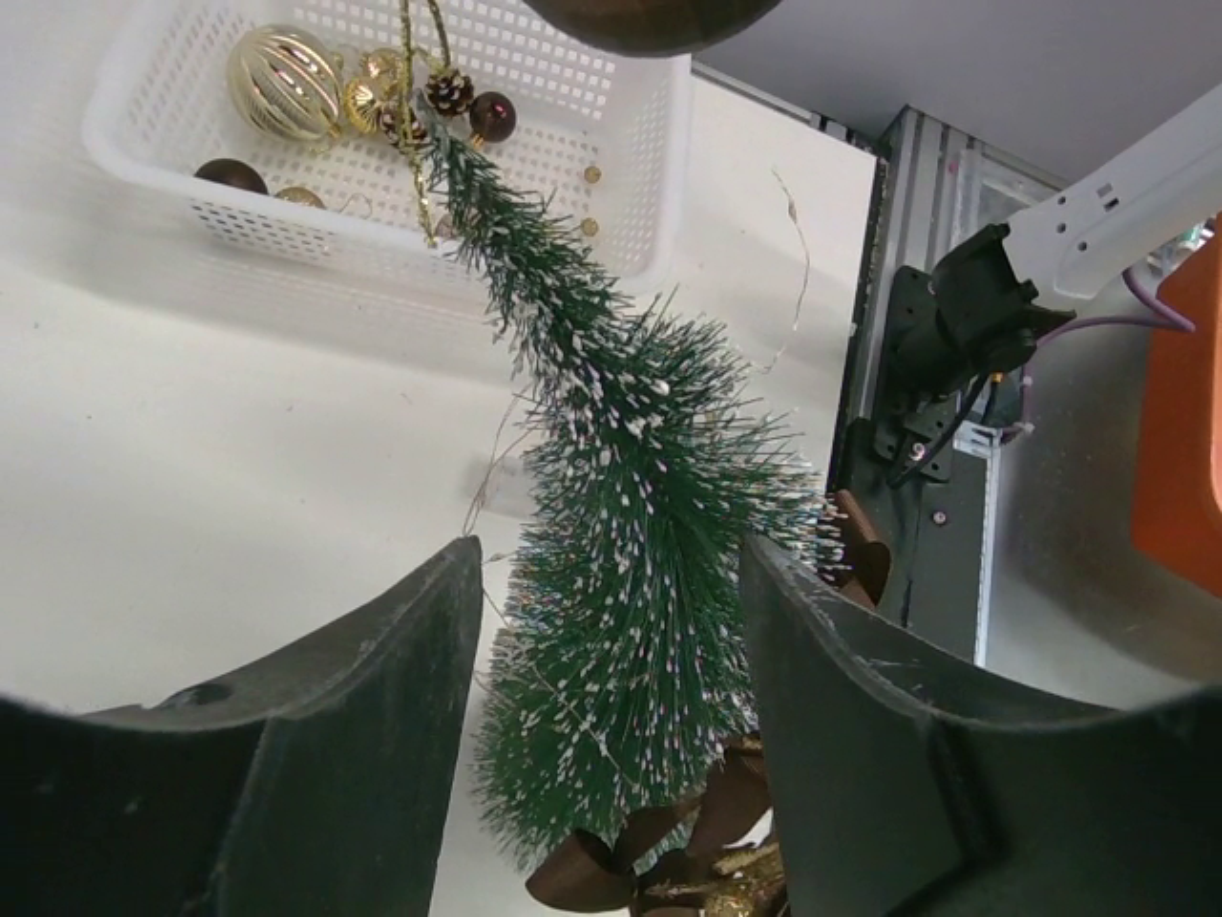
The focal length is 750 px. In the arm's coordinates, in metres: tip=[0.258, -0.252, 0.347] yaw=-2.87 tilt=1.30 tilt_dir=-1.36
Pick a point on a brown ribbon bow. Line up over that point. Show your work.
Brown ribbon bow: at (587, 877)
Going straight down, the gripper lands at: (574, 597)
Gap right in the picture ≈ 0.014 m
Gap up in the picture ≈ -0.066 m
Picture right, in the arm's axes = (cos(yaw), sin(yaw)) = (cos(-2.87), sin(-2.87)) = (-0.963, -0.268)
Picture up, in the arm's axes = (-sin(yaw), cos(yaw)) = (0.268, -0.963)
Move = gap right × picture right + gap up × picture up = 0.014 × (-0.963, -0.268) + (-0.066) × (0.268, -0.963) = (-0.031, 0.060) m
Target = tip + move = (0.258, -0.252) + (-0.031, 0.060) = (0.227, -0.192) m
Distance to move = √((-0.031)² + 0.060²) = 0.068 m
Lined up before moving (within 0.02 m)? 0.068 ≥ 0.02, so no
